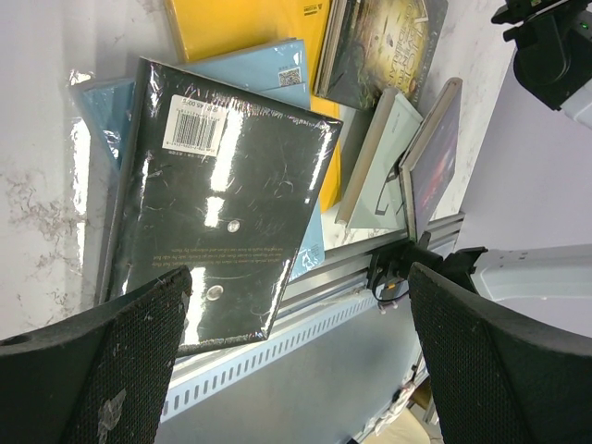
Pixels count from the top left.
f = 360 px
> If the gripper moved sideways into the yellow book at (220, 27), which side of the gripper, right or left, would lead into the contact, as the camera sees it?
Left
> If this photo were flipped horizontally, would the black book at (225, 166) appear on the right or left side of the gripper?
Right
